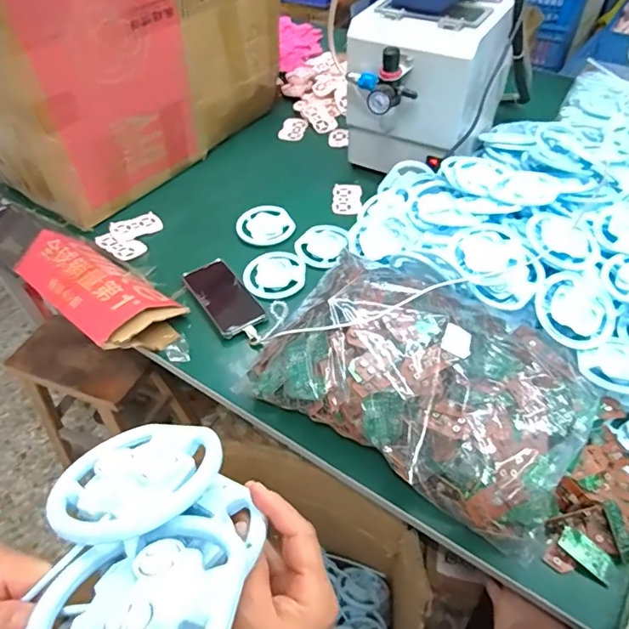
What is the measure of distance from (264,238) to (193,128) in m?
0.286

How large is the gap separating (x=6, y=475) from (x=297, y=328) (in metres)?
1.192

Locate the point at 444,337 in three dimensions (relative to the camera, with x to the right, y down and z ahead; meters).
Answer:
(0.157, 0.027, 0.591)

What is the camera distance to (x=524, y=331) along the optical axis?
665mm

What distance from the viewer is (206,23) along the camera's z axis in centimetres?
88.1

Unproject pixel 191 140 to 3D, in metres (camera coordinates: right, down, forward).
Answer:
(-0.244, -0.345, 0.976)

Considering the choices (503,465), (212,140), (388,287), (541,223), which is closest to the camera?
(503,465)

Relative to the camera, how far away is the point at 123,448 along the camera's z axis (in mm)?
337

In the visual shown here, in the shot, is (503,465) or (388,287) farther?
(388,287)

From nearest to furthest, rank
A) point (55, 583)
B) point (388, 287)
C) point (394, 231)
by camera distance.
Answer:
point (55, 583) < point (388, 287) < point (394, 231)

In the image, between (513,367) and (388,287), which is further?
(388,287)

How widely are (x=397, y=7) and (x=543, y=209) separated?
0.427 metres

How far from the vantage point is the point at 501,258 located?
69.9 cm

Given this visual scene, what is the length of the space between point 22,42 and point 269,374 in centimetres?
57.2

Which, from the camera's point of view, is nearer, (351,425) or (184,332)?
(351,425)

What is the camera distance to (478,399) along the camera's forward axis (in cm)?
56.3

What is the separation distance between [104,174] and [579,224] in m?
0.801

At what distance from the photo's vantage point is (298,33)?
4.899 feet

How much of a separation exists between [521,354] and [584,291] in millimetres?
161

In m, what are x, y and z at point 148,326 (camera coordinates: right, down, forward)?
(-0.242, 0.018, 0.716)

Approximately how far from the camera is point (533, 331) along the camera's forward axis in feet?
2.208

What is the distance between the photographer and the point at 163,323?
0.735 metres

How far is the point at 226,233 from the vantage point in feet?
2.897
